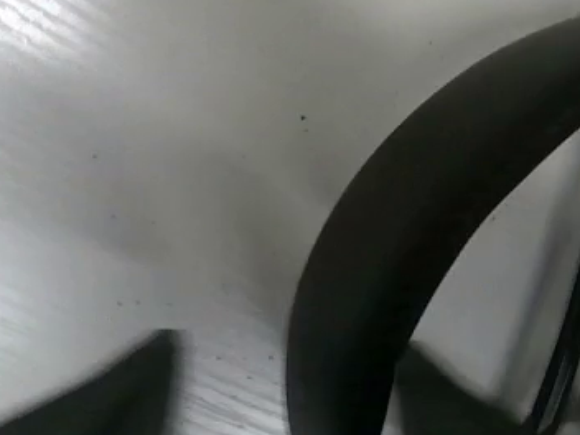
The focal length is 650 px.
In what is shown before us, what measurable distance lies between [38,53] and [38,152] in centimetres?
2.1

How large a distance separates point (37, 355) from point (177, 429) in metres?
0.044

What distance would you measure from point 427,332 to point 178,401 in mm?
75

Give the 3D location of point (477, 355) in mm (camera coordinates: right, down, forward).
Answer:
(58, 42, 195)

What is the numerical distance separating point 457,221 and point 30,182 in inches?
3.83

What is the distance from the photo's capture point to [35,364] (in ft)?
0.542

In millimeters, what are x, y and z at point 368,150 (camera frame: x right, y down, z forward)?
(20, -17, 165)

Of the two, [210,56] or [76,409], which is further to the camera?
[210,56]

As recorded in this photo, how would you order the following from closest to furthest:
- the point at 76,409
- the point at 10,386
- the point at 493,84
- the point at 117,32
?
the point at 76,409, the point at 493,84, the point at 117,32, the point at 10,386

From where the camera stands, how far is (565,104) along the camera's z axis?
0.353 feet

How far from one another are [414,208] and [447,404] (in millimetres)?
33

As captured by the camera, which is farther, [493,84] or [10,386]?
[10,386]

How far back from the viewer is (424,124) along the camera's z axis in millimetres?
124

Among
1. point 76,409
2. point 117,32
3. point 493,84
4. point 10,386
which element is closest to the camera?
point 76,409

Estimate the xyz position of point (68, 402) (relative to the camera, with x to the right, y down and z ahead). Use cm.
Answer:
(-3.5, 2.9, 10.0)

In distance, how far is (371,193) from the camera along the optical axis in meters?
0.124

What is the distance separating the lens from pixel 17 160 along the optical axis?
5.84 inches

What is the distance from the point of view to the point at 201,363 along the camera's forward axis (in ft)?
0.576

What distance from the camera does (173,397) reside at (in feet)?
0.501

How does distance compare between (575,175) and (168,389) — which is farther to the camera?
(575,175)

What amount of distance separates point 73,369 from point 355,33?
0.111 meters

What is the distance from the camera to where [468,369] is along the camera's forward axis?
7.74 inches

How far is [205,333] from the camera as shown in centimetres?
17.3
